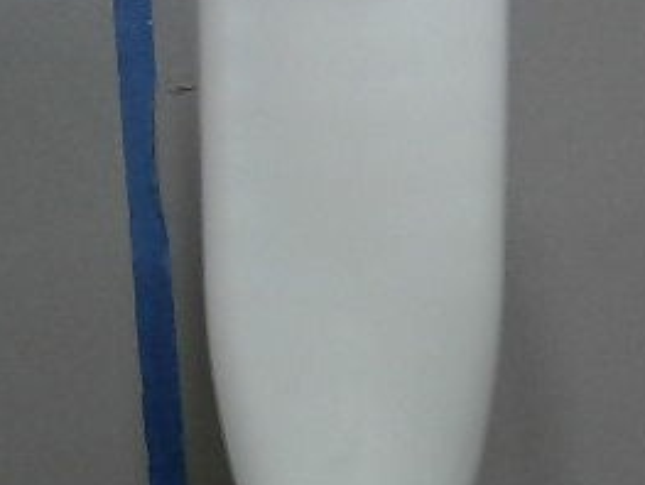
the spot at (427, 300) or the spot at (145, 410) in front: spot at (427, 300)
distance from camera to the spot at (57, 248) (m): 0.29
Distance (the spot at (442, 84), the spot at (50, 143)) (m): 0.18
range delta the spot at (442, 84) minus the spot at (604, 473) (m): -0.16
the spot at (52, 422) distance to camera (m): 0.29
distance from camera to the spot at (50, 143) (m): 0.30
